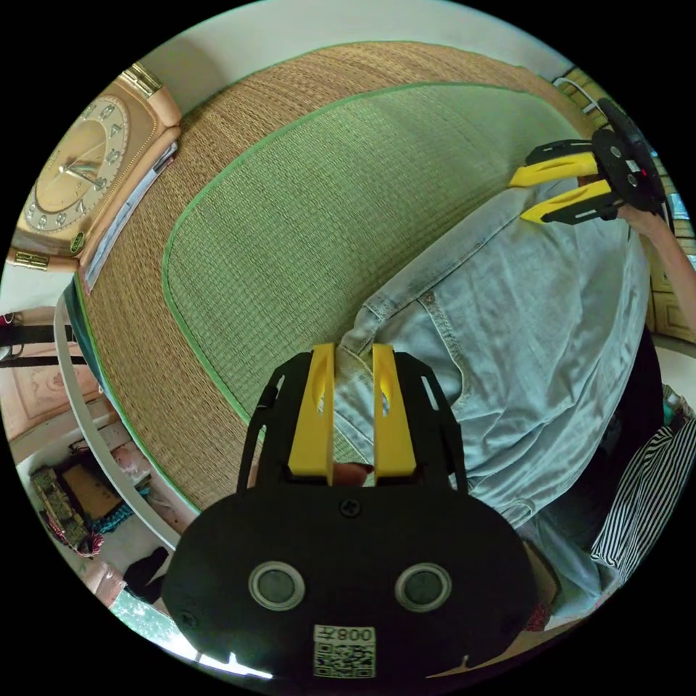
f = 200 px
### how far away is the point at column 512, row 237 from the camera in this shot
Measure in millimetres. Tell me briefly.
Close to 187 millimeters.

### How much distance lies between the point at column 477, row 322 and the point at column 312, row 214, point to point, in millimetres? Tell me briefly.
231 millimeters

### From the point at column 467, row 424, how far is the point at column 528, row 303, in millimetres? Tell me briefly.
Best guess: 180 millimeters.

### If I'm looking through this camera, how far away is the point at column 312, row 214, in millimetres? Tell me briefly.
Maybe 206 millimeters.

